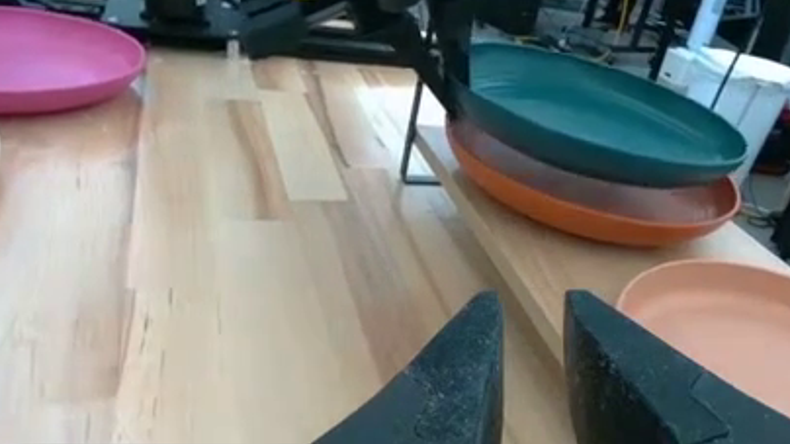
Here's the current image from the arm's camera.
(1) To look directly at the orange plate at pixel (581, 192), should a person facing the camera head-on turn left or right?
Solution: left
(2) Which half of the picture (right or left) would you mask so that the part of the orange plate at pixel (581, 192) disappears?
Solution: right
